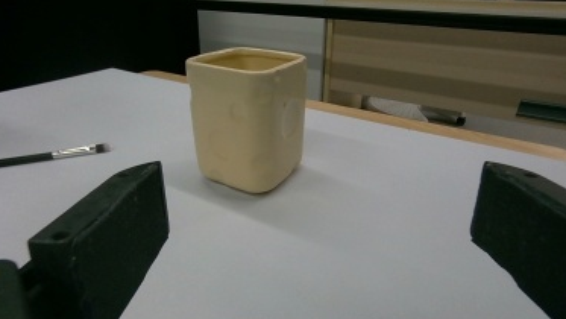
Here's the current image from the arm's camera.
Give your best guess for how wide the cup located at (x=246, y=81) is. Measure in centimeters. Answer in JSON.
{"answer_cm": 9.5}
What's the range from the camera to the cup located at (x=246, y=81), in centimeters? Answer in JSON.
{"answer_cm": 23.4}
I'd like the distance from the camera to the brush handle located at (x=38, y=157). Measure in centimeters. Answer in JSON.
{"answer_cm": 33.2}
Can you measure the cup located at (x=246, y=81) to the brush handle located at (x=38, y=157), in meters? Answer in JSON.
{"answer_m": 0.251}
